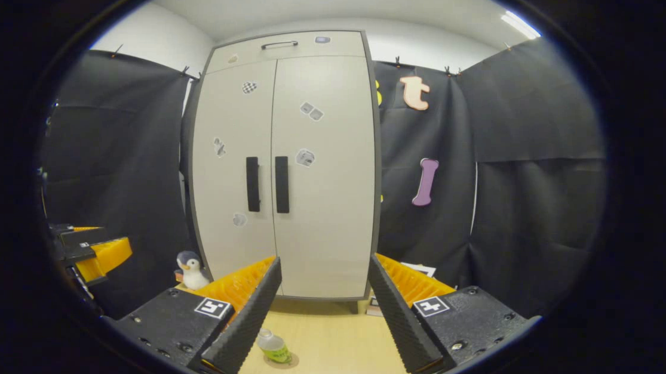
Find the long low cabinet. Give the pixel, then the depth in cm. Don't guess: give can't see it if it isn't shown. can't see it
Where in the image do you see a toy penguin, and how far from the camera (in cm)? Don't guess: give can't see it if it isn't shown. (x=192, y=270), 55 cm
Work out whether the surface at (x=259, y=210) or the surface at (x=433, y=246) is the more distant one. surface at (x=433, y=246)
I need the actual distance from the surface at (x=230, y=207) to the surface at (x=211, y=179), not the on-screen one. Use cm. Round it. 10
